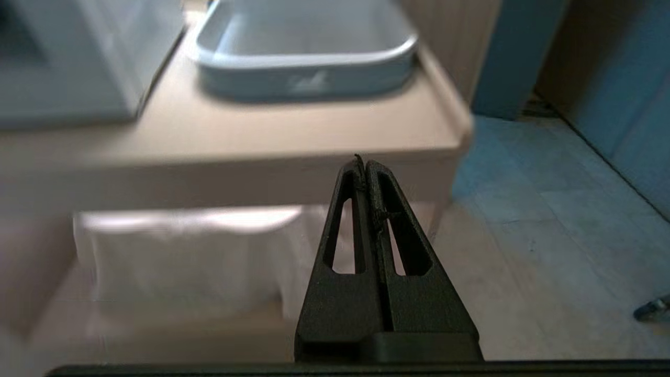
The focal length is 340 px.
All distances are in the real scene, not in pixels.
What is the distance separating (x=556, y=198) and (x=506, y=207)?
256mm

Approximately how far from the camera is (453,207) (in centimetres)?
154.9

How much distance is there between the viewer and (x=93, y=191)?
0.43 metres

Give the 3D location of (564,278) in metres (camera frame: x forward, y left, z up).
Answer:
(1.330, -0.886, -0.346)

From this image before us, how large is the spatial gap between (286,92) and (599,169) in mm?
1858

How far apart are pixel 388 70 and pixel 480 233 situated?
3.837ft

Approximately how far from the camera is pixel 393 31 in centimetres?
60.5

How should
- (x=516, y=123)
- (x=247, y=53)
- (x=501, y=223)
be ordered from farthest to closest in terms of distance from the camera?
1. (x=516, y=123)
2. (x=501, y=223)
3. (x=247, y=53)

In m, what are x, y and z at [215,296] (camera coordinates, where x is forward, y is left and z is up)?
(0.771, 0.272, -0.239)

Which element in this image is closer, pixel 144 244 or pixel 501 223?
pixel 144 244

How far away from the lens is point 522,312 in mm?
1237

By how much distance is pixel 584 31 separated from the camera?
6.153 feet

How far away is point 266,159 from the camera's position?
1.353ft

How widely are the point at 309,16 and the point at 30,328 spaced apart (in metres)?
0.91

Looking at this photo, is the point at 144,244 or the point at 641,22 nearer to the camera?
the point at 144,244

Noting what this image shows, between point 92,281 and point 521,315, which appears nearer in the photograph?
point 92,281

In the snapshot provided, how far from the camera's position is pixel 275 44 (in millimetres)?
657

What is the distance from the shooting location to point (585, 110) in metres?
1.93

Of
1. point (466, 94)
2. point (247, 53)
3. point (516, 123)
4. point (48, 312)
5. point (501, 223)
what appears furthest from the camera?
point (516, 123)

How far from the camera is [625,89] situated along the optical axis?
1.71m

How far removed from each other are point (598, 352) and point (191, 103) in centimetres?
141.7

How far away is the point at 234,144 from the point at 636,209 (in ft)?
6.17

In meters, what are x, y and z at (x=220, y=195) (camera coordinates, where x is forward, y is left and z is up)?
(0.447, 0.152, -0.007)
